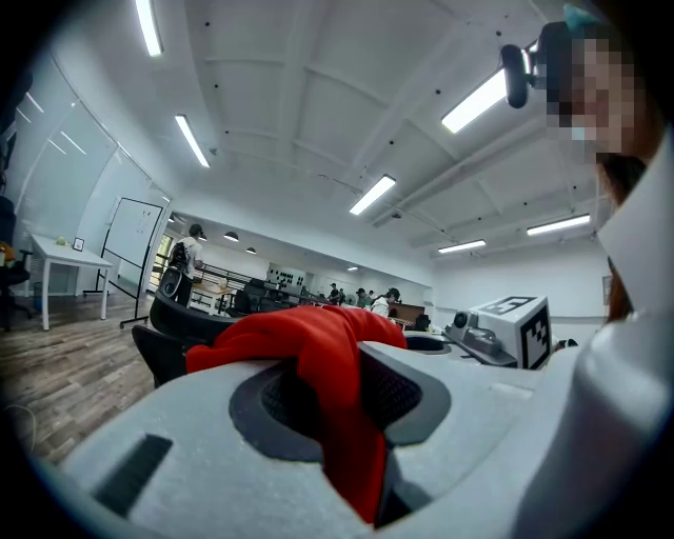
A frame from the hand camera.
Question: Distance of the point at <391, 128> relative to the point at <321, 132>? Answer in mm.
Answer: Around 1254 mm, point to point.

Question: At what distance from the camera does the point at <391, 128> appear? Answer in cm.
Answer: It's roughly 195.3 cm from the lens.

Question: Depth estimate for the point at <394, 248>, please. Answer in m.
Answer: Approximately 4.979 m.

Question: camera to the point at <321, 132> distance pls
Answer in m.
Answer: Roughly 2.404 m.

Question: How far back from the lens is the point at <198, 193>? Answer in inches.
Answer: 127.1 in from the camera.

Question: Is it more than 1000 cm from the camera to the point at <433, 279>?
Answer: no

